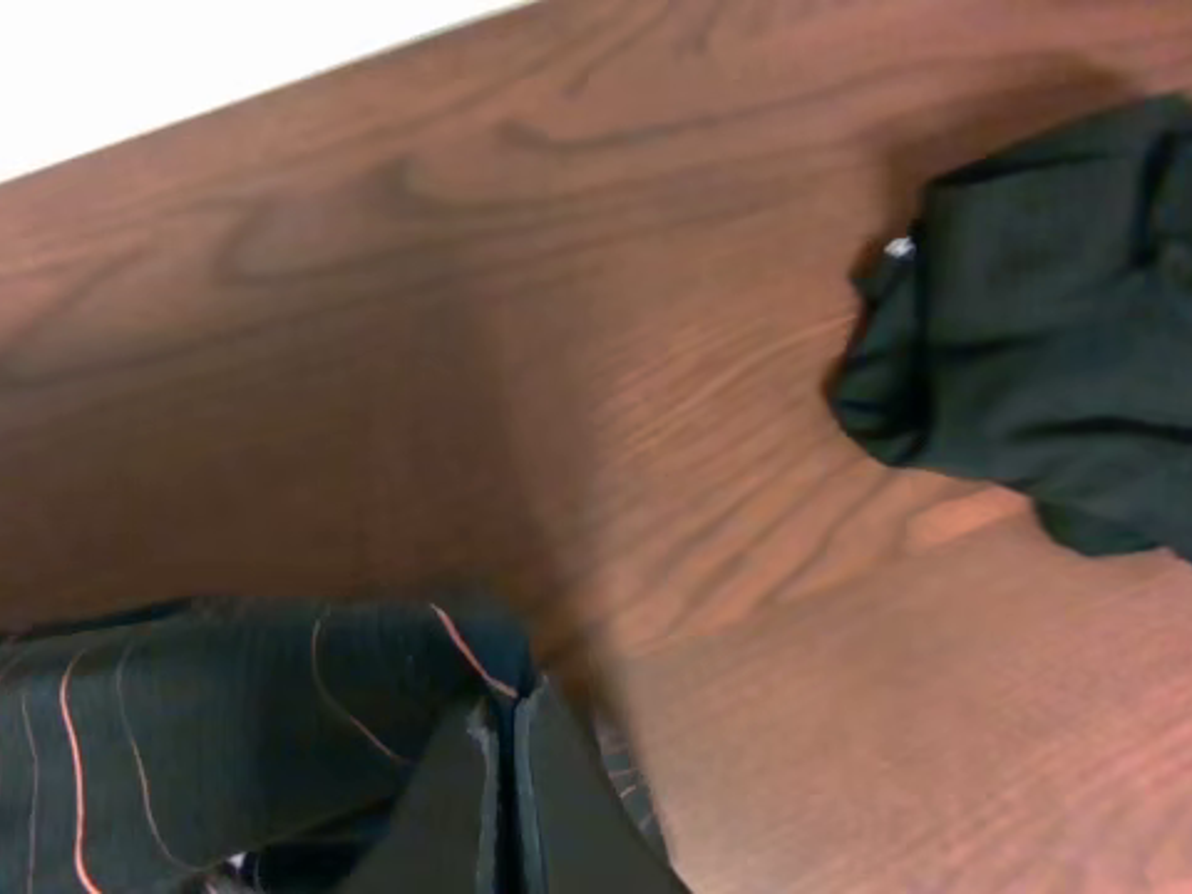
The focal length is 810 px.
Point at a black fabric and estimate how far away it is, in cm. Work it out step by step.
Location: (1074, 363)
Endpoints: (1067, 127), (1067, 545)
Size in pixels = 545 − 127 = 418 px
Physical size ≈ 19.1 cm
Depth = focal length × physical size / size in pixels = 810 × 19.1 / 418 = 37.0 cm
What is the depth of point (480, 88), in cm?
43.7
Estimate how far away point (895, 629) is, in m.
0.390
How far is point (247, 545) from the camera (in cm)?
40.3
